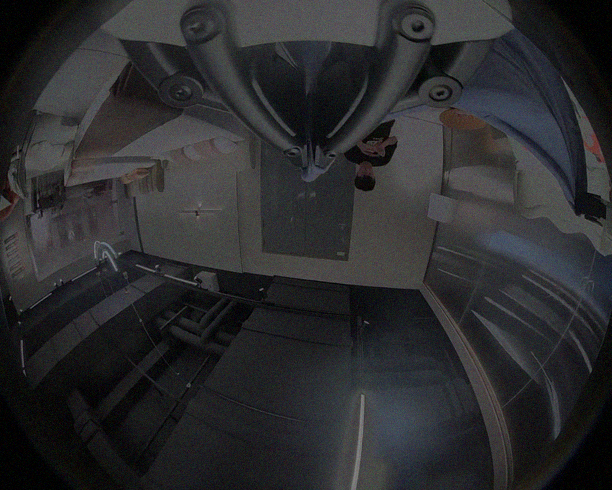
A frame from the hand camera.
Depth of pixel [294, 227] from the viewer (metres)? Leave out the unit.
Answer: 2.86
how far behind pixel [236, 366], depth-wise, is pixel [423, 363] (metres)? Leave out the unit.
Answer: 0.62
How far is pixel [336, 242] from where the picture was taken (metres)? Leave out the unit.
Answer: 2.80
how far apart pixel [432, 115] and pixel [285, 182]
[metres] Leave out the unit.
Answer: 2.41
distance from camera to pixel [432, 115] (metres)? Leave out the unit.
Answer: 1.66
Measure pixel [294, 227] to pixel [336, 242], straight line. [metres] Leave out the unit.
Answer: 0.70
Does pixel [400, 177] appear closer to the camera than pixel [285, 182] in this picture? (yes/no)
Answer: Yes.
